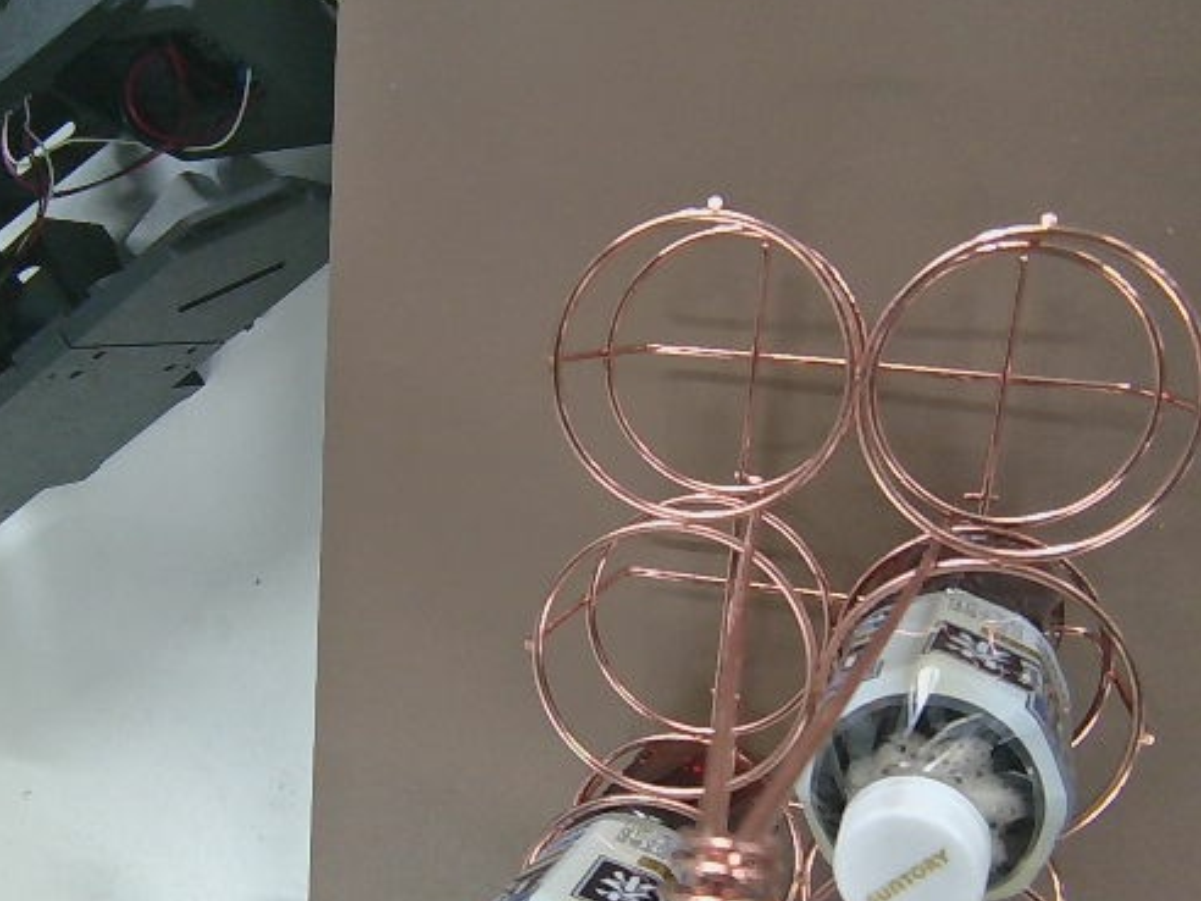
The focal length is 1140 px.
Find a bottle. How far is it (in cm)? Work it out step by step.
Position in the image: (987, 748)
Edges: (855, 692), (1063, 824)
Size in the image = sqrt((1063 - 855)^2 + (824 - 692)^2) = 246 px
Real size: about 5.8 cm
Depth = focal length * real size / size in the image = 1140 * 5.8 / 246 = 26.9 cm
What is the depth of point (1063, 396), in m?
0.411
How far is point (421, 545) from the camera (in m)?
0.484
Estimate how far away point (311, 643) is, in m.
0.624
